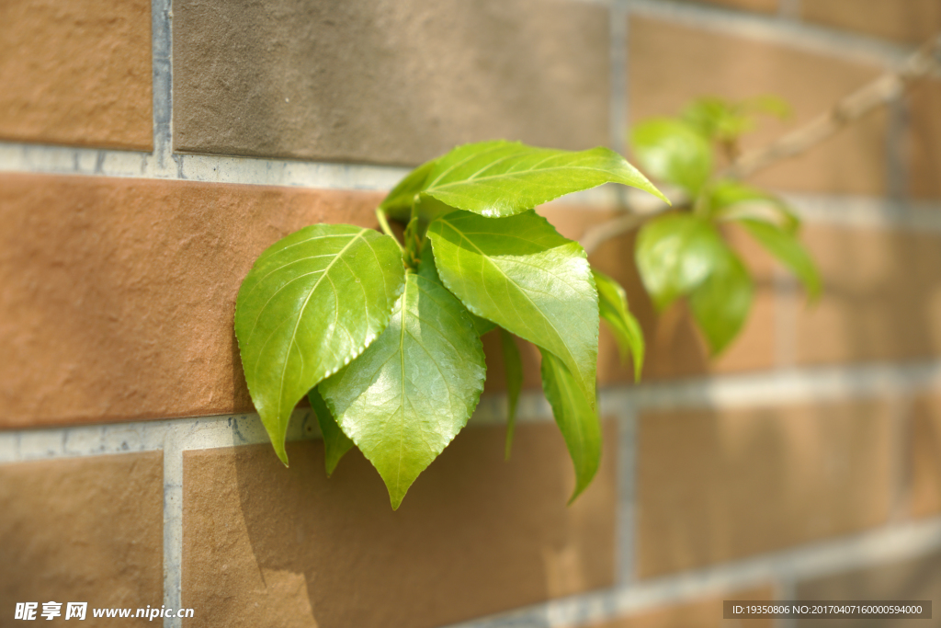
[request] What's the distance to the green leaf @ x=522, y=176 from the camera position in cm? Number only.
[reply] 23.4
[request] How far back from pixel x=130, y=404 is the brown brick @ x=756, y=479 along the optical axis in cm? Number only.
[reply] 13.8
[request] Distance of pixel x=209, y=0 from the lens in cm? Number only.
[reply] 26.1
